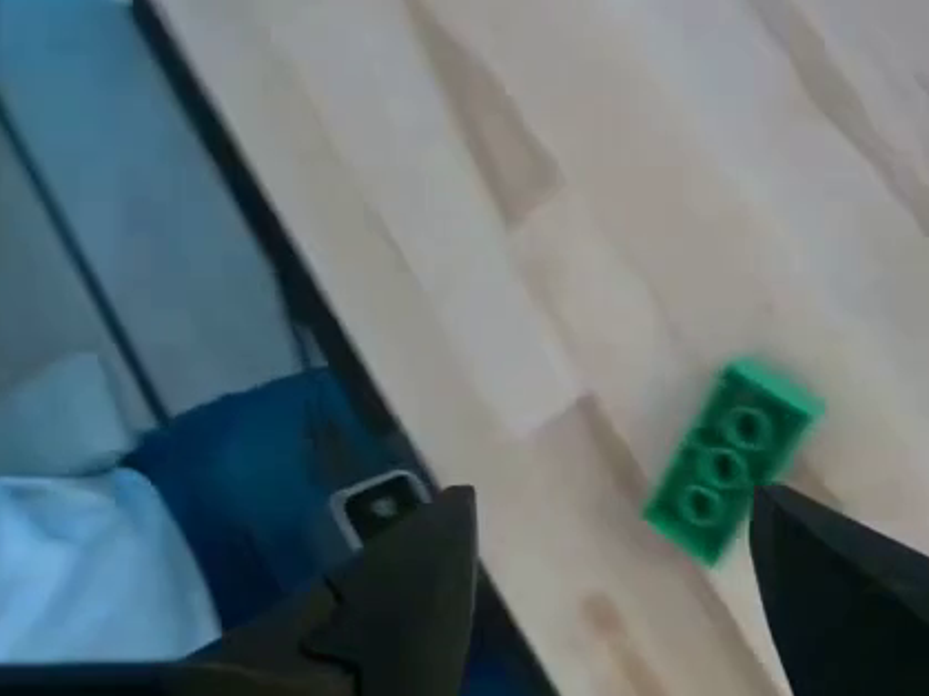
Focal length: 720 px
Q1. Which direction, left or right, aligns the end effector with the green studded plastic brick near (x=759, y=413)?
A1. Right, that's it.

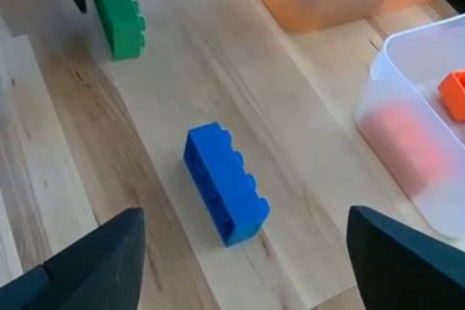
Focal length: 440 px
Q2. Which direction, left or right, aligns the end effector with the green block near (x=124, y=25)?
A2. Left, that's it.

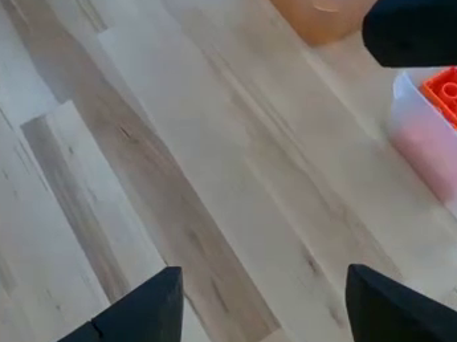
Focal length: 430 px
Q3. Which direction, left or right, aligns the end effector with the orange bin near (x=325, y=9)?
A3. Right, that's it.

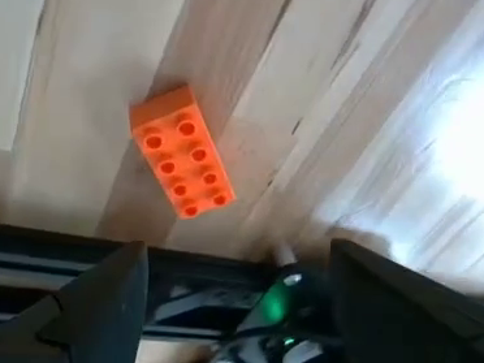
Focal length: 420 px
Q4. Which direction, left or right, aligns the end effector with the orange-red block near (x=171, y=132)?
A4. Left, that's it.

